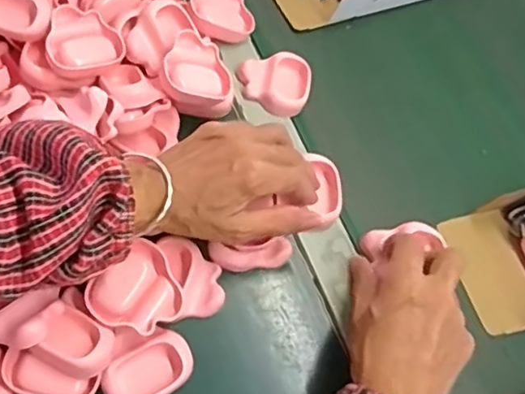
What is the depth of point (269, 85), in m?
0.52
